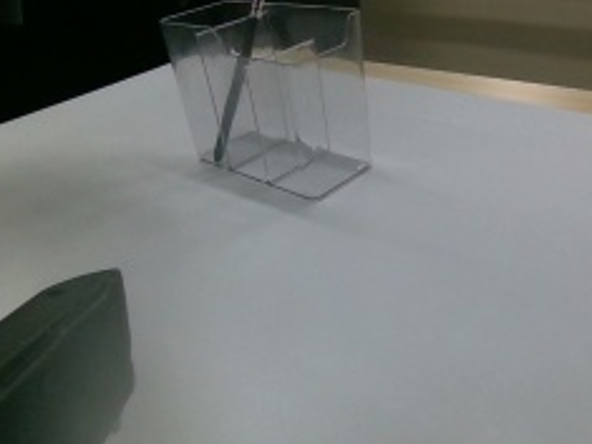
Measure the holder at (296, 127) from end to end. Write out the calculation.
Actual size ≈ 12.1 cm
Opposite edges: (259, 7), (276, 188)
Apparent size = √((276 − 259)² + (188 − 7)²) = 182 px
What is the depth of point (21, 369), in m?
0.063
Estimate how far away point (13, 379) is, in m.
0.061
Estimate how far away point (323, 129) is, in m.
0.326
